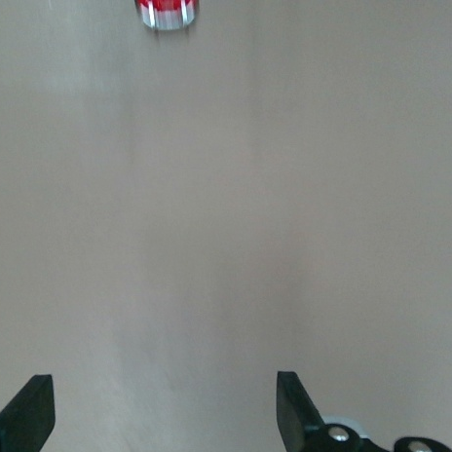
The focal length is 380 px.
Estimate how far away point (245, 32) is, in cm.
29.8
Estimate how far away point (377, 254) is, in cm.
33.9
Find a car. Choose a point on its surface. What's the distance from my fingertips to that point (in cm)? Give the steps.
Where the fingertips would meet: pixel (167, 380), depth ≈ 16.4 cm
Car: pixel (161, 15), depth ≈ 29.0 cm
Forward = object depth - fingertip depth = 29.0 - 16.4 = 12.6 cm
Right of the fingertips ≈ -1.3 cm
Down from the fingertips ≈ -23.5 cm
Distance = √(forward² + right² + down²) = √(12.6² + (-1.3)² + (-23.5)²) = 26.7 cm
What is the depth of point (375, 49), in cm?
30.9
